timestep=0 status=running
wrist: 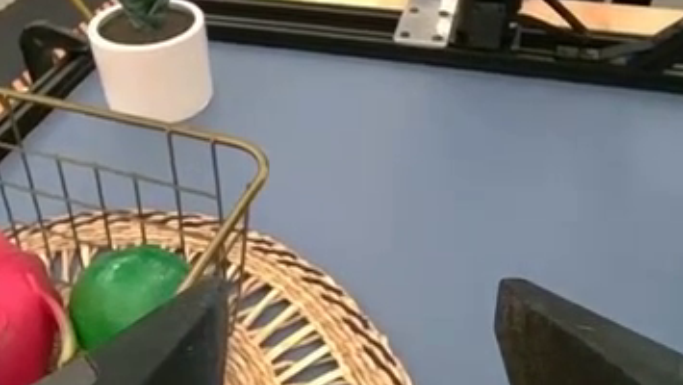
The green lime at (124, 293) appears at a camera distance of 0.290 m.
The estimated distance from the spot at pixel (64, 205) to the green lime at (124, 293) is 0.184 m.
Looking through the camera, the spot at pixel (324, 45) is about 0.596 m away.
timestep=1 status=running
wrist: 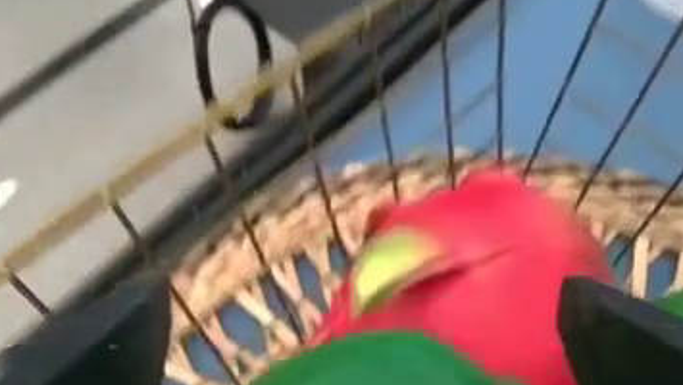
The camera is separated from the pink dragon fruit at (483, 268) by 0.164 m.
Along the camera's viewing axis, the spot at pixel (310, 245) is 0.264 m out.
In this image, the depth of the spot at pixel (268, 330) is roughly 0.248 m.
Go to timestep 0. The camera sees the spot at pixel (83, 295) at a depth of 0.297 m.
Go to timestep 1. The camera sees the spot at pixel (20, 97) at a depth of 1.580 m.
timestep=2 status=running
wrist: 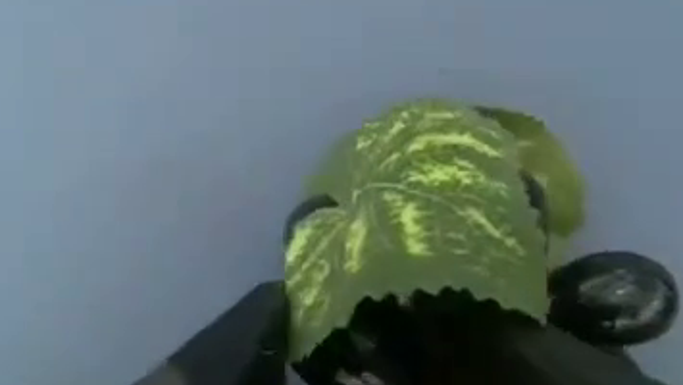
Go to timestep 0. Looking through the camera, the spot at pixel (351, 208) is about 0.437 m away.
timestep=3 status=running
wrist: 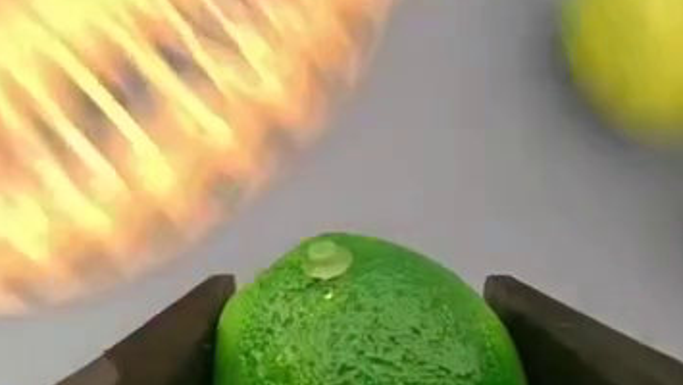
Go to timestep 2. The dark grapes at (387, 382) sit 0.095 m from the camera.
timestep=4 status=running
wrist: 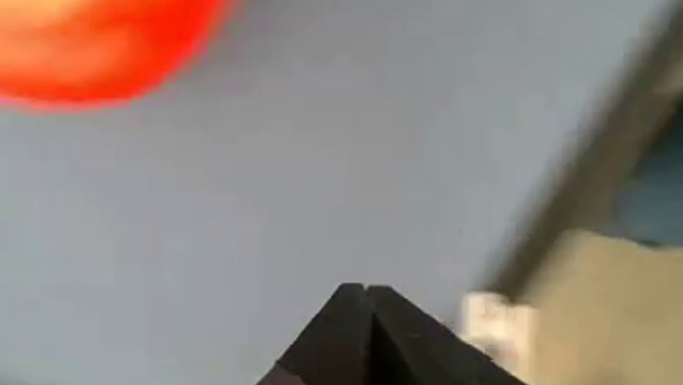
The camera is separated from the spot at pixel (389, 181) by 0.181 m.
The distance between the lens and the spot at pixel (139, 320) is 0.188 m.
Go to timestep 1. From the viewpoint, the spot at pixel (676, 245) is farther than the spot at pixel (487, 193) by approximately 0.076 m.
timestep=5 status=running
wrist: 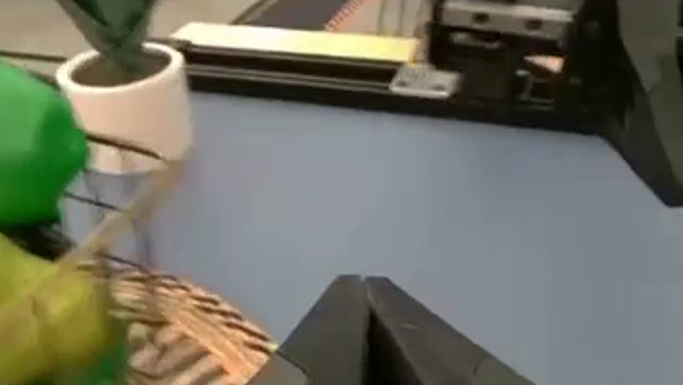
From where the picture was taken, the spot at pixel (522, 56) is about 0.263 m away.
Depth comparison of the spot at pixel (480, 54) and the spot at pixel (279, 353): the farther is the spot at pixel (480, 54).
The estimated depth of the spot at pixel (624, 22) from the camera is 0.216 m.
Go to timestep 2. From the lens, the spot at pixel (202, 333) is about 0.081 m away.
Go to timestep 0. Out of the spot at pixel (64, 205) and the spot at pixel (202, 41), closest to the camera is the spot at pixel (64, 205).
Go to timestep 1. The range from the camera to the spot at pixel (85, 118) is 1.528 m.
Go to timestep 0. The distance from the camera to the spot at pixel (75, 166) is 0.472 m.
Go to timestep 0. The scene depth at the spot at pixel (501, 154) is 0.484 m.
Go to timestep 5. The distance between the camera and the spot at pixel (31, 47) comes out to 3.216 m.
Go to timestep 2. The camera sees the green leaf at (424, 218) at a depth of 0.086 m.
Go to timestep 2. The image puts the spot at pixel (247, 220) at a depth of 0.120 m.
